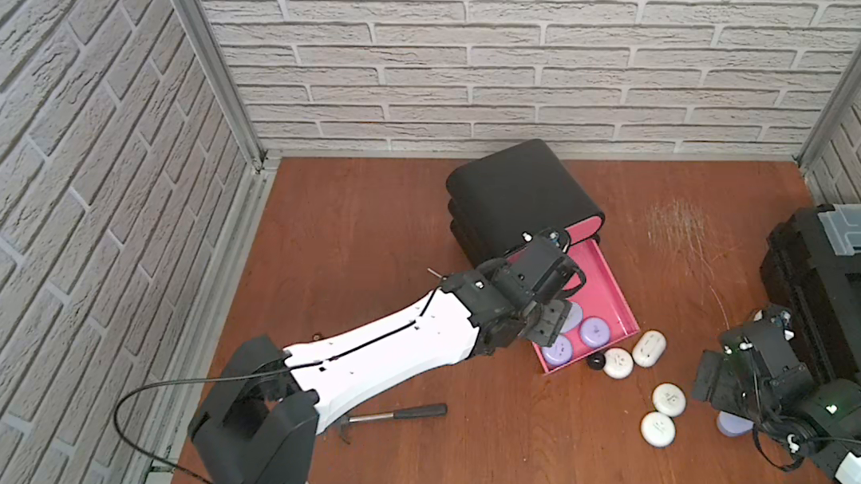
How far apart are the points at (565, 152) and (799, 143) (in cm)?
50.5
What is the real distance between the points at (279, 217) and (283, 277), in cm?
14.4
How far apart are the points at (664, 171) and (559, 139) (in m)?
0.230
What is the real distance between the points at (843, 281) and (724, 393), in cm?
27.5
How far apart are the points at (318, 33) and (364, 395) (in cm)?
76.2
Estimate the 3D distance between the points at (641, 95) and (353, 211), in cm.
62.5
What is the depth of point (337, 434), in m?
0.861
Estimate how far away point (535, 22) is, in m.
1.029
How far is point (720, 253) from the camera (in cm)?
108.1
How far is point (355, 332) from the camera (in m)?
0.515
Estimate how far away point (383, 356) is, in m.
0.502
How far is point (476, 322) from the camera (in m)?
0.563
